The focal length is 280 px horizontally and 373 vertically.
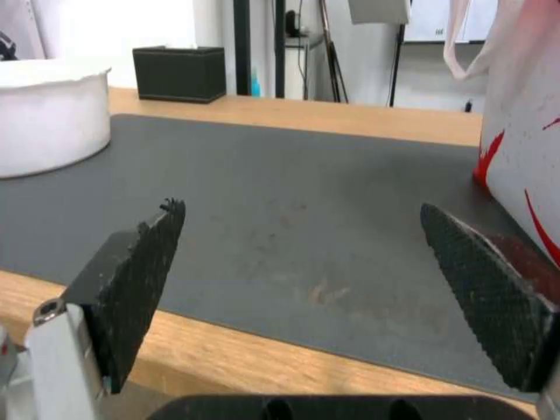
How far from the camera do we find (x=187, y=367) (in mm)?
183

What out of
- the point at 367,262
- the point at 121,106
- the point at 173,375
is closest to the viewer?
the point at 173,375

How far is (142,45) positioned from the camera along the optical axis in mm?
812

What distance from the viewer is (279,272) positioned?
244 millimetres

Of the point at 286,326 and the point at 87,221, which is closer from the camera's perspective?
the point at 286,326

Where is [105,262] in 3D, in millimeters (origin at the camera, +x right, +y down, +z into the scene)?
(-52, 12, 83)

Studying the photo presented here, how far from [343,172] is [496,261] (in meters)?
0.314

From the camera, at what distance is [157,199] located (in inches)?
13.09

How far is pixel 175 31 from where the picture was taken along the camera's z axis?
77.9 centimetres

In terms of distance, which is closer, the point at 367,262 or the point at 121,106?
the point at 367,262

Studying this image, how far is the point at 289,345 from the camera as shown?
19.2 centimetres

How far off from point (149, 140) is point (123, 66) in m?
0.491

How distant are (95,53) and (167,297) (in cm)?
89.1

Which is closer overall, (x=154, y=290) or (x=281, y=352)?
(x=154, y=290)

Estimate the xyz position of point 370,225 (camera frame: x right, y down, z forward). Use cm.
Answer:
(9.4, 1.3, 29.5)

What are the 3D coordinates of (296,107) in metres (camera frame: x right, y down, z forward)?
(0.039, -0.183, 0.683)

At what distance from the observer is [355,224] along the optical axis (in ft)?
0.972

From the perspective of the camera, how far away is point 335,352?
0.188m

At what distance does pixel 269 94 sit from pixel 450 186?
124.9 cm

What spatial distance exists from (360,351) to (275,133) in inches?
14.82

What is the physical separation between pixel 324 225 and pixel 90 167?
33.8cm

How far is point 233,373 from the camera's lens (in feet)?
0.587

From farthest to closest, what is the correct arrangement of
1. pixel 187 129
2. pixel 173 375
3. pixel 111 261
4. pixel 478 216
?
pixel 187 129
pixel 478 216
pixel 173 375
pixel 111 261
